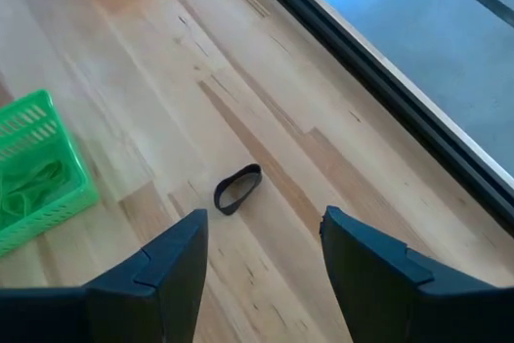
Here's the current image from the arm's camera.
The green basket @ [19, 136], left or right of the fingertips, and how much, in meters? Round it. 0.23 m to the left
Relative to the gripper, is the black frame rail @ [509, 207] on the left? nope
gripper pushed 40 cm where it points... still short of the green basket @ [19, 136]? nope
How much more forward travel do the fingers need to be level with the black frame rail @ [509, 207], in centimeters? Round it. 15 cm
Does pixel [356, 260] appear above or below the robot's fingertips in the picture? below
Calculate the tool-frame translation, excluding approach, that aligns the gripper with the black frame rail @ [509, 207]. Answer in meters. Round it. 0.22 m to the right, 0.07 m down
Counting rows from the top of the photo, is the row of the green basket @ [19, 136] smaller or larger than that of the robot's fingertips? smaller
